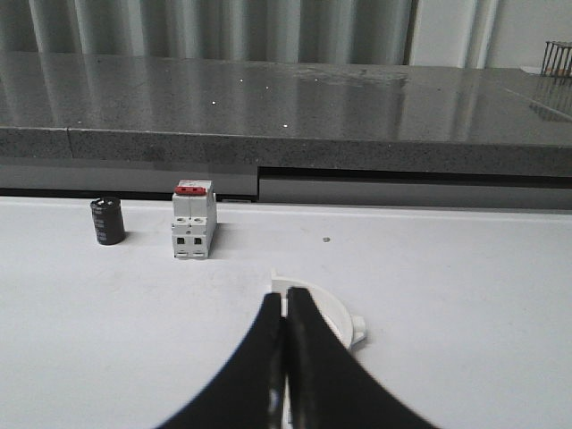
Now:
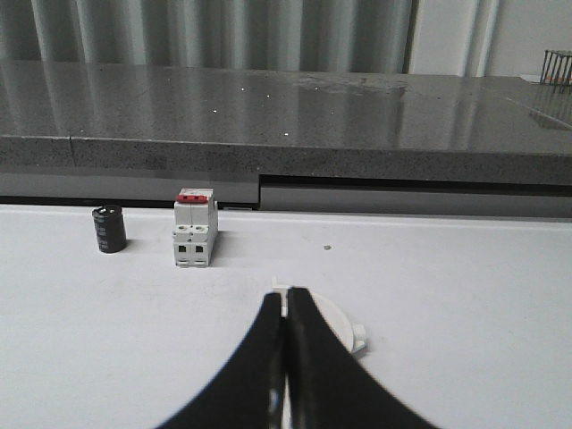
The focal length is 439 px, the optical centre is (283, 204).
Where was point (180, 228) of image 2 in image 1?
[179, 220]
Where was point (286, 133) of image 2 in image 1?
[285, 125]
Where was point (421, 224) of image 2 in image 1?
[420, 216]
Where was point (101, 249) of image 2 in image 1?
[99, 241]
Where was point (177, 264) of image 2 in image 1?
[176, 256]
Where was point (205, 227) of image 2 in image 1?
[203, 219]
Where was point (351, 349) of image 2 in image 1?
[351, 342]
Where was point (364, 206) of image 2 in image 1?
[363, 198]
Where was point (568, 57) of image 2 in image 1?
[570, 48]
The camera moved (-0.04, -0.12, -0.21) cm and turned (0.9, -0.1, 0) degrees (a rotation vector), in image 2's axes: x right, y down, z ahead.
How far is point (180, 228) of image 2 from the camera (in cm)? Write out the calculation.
Match in image 1: (179, 220)
Lens distortion: small
Without the rotation = (179, 220) rotated by (-0.9, 0.1, 0) degrees = (180, 227)
Parallax in y = 227 − 228 = -1 px, too small to triangulate
Depth by eye ≈ 45.6 cm
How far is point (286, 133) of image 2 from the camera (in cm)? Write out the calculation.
Match in image 1: (285, 125)
Lens distortion: small
Without the rotation = (285, 125) rotated by (-0.9, 0.1, 0) degrees = (286, 132)
Parallax in y = 132 − 133 = -1 px, too small to triangulate
Depth by eye ≈ 58.6 cm
